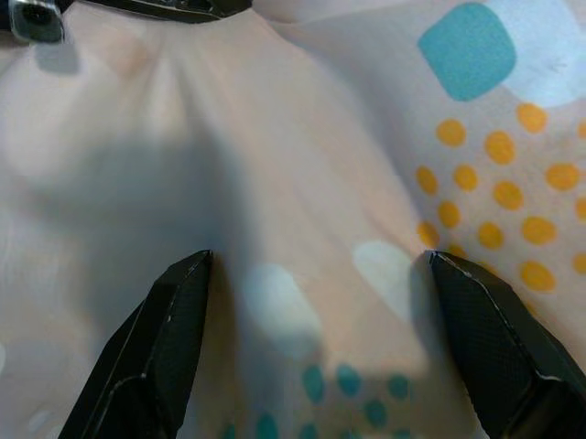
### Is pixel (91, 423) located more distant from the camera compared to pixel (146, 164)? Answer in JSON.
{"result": false}

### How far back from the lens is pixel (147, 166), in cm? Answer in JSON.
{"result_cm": 11.1}

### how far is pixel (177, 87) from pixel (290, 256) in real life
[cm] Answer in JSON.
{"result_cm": 6.4}

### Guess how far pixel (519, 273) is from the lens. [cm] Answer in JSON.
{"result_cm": 9.0}

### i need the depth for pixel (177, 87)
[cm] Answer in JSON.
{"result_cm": 11.4}

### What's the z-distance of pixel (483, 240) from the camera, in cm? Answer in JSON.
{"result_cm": 9.4}

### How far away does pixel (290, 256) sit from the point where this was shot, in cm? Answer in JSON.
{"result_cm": 9.7}

